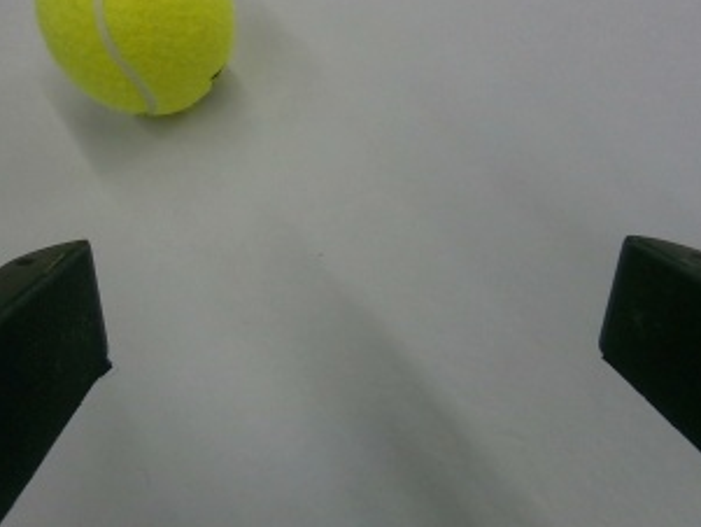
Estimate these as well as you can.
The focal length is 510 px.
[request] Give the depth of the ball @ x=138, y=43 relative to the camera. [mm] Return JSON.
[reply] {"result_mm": 152}
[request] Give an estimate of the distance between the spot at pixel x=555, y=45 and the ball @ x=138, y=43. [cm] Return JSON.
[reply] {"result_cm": 17.0}
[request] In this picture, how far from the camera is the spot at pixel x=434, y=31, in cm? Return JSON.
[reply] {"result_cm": 22.3}
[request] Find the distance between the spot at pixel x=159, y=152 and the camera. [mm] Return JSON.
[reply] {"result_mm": 192}
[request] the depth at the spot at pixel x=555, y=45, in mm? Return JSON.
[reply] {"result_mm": 222}
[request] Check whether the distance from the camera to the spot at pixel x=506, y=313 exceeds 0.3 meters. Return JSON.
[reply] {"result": false}
